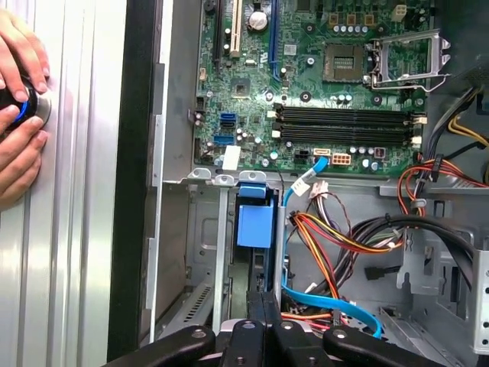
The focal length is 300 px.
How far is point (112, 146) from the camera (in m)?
0.365
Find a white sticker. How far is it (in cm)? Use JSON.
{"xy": [233, 151], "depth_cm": 27.6}
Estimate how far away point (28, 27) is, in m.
0.366
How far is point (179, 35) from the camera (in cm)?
28.1
